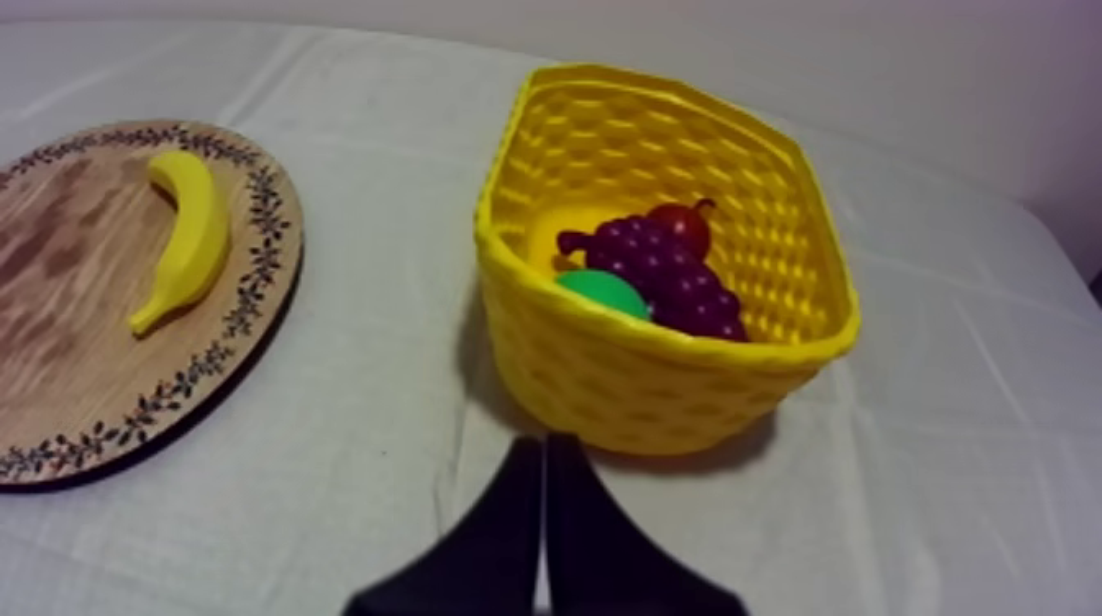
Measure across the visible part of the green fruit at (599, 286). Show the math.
True size ≈ 4.2 cm
Edges: (565, 272), (644, 305)
Size in pixels = √((644 - 565)² + (305 - 272)²) = 86 px
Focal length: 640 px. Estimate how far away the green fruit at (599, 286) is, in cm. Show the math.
Depth = focal length · true size / size in pixels = 640 · 4.2 / 86 = 31.3 cm
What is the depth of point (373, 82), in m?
0.501
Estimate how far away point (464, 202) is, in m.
0.416
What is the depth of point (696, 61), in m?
0.604
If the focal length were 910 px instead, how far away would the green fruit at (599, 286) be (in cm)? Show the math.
Depth = focal length · true size / size in pixels = 910 · 4.2 / 86 = 44.4 cm
